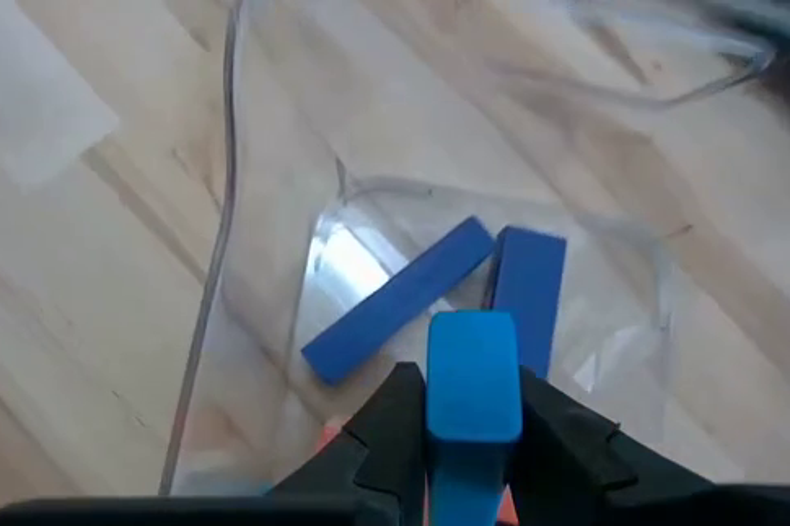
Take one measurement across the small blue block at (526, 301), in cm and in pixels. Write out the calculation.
Physical span ≈ 2.5 cm
Edge pixels: (489, 296), (557, 306)
Span in the image = √((557 - 489)² + (306 - 296)²) = 69 px
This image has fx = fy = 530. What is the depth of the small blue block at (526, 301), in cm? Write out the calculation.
Distance from the camera = focal length × physical span / span in the image = 530 × 2.5 / 69 = 19.2 cm
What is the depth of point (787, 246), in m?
0.227
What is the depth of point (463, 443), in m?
0.083
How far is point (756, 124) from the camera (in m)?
0.235
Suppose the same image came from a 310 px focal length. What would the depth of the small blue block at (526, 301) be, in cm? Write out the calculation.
Distance from the camera = focal length × physical span / span in the image = 310 × 2.5 / 69 = 11.2 cm
